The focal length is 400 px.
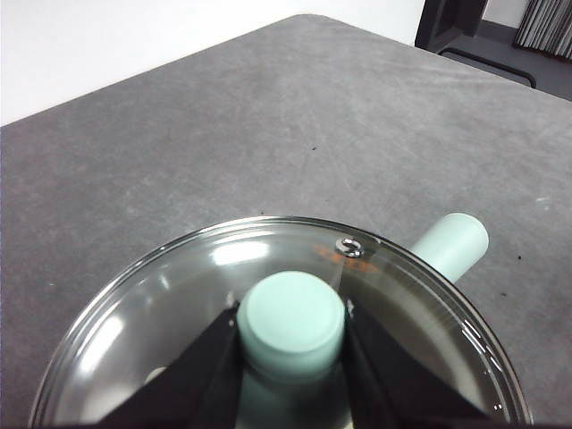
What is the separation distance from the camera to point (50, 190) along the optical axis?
0.405m

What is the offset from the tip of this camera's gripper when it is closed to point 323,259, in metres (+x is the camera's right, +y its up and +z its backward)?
(0.014, 0.008, -0.071)

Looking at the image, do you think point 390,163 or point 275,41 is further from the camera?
point 275,41

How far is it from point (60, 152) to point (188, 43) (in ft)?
0.938

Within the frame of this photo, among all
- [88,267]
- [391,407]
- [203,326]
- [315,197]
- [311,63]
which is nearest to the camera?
[391,407]

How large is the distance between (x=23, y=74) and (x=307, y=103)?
1.121ft

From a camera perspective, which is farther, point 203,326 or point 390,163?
point 390,163

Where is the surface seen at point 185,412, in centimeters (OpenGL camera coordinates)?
(-1.8, -3.4, -7.0)

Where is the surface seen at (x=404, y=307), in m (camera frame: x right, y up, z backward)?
(0.049, -0.041, -0.178)

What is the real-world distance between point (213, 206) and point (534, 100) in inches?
20.46

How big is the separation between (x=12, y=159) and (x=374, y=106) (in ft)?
1.460

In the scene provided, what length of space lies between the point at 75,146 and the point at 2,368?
0.856ft

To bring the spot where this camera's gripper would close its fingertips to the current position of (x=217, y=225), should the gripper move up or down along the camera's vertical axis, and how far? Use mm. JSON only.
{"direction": "up", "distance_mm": 25}

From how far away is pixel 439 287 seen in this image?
0.174m

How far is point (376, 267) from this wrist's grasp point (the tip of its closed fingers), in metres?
0.075

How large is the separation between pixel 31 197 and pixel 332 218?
0.965 ft

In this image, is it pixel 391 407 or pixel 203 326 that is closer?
pixel 391 407

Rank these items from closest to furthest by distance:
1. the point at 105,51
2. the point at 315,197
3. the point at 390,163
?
the point at 315,197 → the point at 390,163 → the point at 105,51

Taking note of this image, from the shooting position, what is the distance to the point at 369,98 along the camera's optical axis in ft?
1.917

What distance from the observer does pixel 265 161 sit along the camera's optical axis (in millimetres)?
465

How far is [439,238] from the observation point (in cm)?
23.4

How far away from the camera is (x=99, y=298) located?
15.9 centimetres

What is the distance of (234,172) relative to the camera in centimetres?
44.6

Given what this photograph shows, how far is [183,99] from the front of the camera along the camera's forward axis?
54.7 cm

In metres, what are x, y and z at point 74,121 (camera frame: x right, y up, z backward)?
(-0.263, 0.112, -0.492)

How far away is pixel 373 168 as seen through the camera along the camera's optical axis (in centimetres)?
46.9

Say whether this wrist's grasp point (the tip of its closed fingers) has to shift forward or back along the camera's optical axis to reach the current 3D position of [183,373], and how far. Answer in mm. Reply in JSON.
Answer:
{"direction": "back", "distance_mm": 42}
